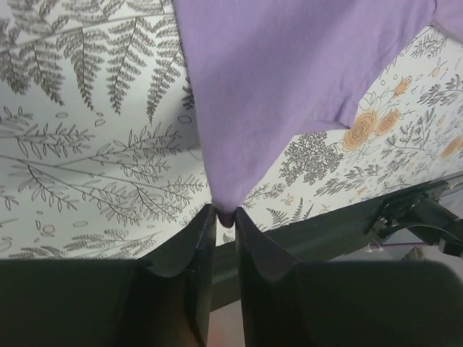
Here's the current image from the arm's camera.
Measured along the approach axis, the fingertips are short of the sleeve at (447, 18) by 0.164 m.
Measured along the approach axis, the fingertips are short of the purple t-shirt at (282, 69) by 0.080 m.
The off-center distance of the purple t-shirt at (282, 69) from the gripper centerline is 0.036 m right.
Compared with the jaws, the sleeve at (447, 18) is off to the right.
